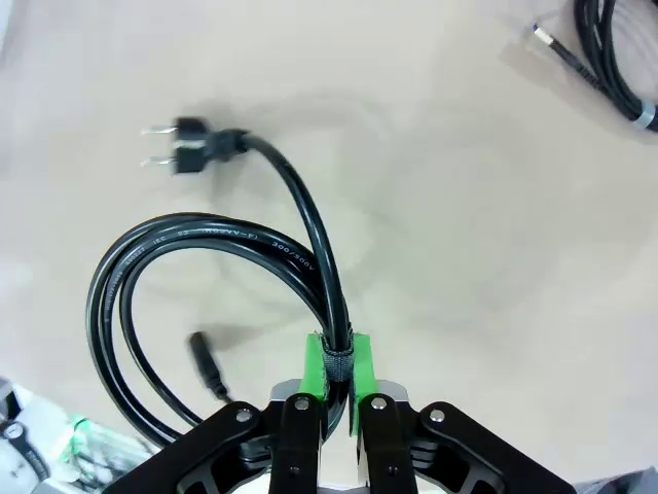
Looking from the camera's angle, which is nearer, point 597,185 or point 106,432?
point 597,185

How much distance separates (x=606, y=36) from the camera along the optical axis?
154 mm

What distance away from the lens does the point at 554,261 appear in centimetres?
22.3

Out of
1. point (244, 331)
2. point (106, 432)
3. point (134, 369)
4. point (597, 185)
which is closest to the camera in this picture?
point (597, 185)

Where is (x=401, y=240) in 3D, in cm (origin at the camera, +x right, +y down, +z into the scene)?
(4.5, -0.9, 23.1)

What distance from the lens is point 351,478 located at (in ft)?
1.023

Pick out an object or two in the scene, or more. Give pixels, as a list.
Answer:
- coiled black cable (206,239)

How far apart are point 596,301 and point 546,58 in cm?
17.6

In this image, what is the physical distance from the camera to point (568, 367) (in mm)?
249

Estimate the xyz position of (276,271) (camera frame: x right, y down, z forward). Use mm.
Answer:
(-21, 6, 140)

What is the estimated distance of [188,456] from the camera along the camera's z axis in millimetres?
78

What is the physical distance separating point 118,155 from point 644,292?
418mm

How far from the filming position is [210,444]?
0.274 ft

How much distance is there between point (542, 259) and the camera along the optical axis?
8.80 inches

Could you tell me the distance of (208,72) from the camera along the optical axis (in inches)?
8.19

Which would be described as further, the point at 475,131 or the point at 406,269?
the point at 406,269

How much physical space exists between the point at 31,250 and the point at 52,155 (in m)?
0.104

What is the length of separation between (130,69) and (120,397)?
212 millimetres
